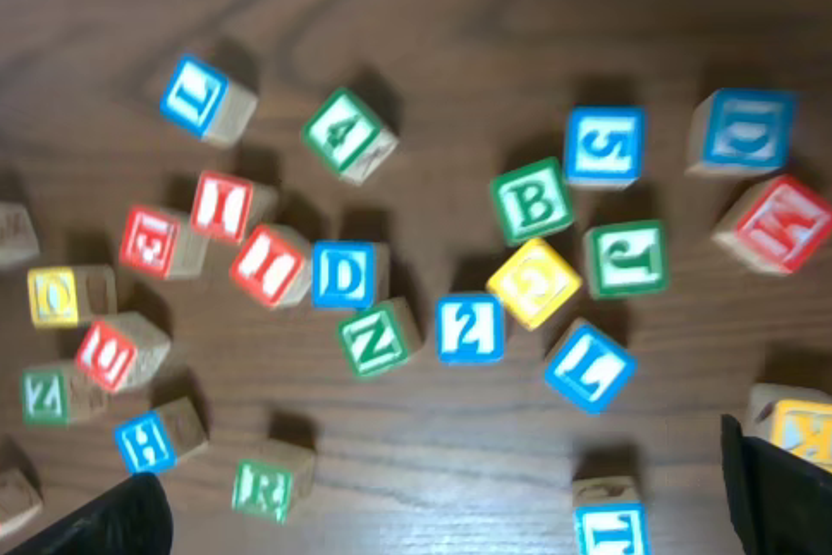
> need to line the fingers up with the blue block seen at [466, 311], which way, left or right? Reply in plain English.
To line up with the blue block seen at [466, 311], the gripper must shift right.
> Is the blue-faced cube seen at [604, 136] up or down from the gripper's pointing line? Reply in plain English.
To aim directly at the blue-faced cube seen at [604, 136], the end effector must shift, in its own frame, up.
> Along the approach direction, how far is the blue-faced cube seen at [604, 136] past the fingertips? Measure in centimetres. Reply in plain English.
To be level with the blue-faced cube seen at [604, 136], the gripper must still advance 17.3 centimetres.
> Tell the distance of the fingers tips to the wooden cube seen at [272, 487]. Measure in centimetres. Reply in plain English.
The wooden cube seen at [272, 487] lies roughly 21.2 centimetres from the fingertips.
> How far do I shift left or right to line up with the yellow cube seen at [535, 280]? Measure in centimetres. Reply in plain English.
The horizontal offset in the image from the tool tip to the yellow cube seen at [535, 280] is 4.6 centimetres right.
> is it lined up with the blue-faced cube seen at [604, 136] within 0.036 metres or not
No.
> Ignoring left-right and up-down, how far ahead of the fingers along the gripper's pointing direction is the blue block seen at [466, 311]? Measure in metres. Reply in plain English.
The approach depth from the fingertips to the blue block seen at [466, 311] is about 0.158 metres.
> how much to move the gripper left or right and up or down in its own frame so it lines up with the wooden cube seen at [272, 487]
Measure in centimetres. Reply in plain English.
The sideways and vertical offset from the gripper's axis to the wooden cube seen at [272, 487] is 8.0 centimetres left and 13.3 centimetres down.
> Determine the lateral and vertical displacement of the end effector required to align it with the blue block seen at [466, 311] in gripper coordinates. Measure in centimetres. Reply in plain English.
The alignment correction needed for the blue block seen at [466, 311] in the gripper frame is 1.6 centimetres right and 4.1 centimetres down.
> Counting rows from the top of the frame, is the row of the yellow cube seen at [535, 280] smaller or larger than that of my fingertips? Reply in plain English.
The row number is smaller for the yellow cube seen at [535, 280].
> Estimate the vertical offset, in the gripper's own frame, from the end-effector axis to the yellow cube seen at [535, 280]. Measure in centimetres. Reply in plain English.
The gripper's vertical error to the yellow cube seen at [535, 280], expressed in its own frame, is 2.5 centimetres down.
